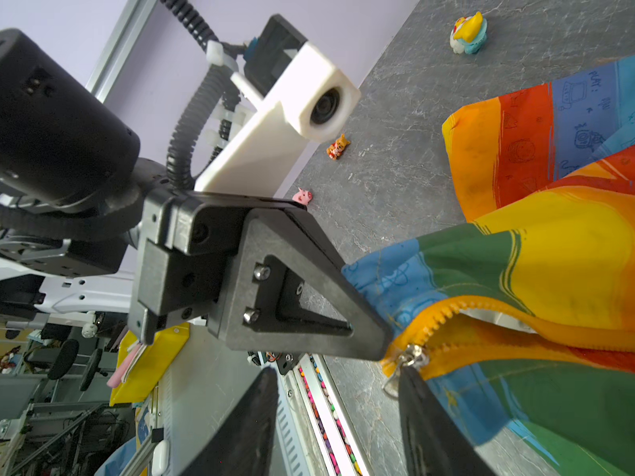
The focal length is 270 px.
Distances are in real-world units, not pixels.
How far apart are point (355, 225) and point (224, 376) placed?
1.360 feet

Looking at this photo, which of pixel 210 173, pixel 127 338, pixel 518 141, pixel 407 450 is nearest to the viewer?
pixel 407 450

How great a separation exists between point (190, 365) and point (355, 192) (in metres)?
0.586

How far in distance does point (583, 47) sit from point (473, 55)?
5.60 inches

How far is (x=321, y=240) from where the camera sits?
135 millimetres

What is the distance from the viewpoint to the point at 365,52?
595 millimetres

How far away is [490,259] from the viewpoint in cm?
12.3

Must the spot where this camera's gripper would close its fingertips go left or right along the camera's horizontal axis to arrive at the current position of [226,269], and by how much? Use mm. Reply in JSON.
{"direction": "left", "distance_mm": 48}

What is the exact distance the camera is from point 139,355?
2.340ft

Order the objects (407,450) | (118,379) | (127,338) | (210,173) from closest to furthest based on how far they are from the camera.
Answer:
(407,450) → (210,173) → (118,379) → (127,338)

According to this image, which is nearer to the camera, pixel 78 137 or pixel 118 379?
pixel 78 137

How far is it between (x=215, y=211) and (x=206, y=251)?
0.64 inches

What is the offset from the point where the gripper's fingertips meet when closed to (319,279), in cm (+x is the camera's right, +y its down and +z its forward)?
(-0.4, -3.1, 1.9)

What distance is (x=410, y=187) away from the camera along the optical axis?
0.408m

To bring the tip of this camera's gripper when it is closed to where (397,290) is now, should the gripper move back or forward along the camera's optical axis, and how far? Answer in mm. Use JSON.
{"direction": "forward", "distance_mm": 20}

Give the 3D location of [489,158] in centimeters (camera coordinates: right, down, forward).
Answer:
(21.3, -9.2, 31.2)

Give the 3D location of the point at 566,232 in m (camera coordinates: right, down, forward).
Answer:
(0.126, -0.003, 0.126)

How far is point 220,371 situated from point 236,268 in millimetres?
570

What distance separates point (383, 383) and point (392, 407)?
0.026 meters

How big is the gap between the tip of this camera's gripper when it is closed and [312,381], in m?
0.366

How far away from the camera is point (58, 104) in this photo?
4.67 inches

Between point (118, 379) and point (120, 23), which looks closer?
point (120, 23)

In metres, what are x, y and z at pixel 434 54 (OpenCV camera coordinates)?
(0.214, -0.312, 0.461)

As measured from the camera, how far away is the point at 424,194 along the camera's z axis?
1.264 ft

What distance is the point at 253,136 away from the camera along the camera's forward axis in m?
0.120

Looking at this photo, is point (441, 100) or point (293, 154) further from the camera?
point (441, 100)

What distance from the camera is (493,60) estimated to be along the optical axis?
375mm
